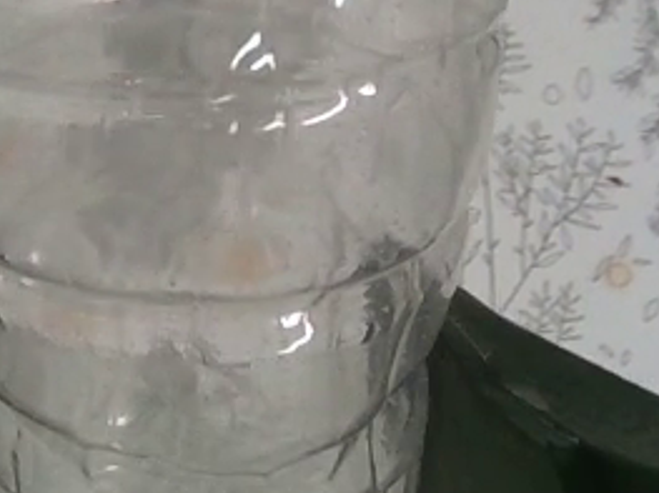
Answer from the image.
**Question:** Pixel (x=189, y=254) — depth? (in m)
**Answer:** 0.078 m

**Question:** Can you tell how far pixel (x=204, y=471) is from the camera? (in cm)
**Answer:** 8.7 cm

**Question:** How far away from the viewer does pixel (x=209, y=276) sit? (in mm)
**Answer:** 79 mm

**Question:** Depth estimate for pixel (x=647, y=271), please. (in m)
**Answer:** 0.336 m

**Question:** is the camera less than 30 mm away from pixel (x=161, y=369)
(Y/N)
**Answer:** N

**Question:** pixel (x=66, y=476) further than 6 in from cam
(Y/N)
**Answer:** N

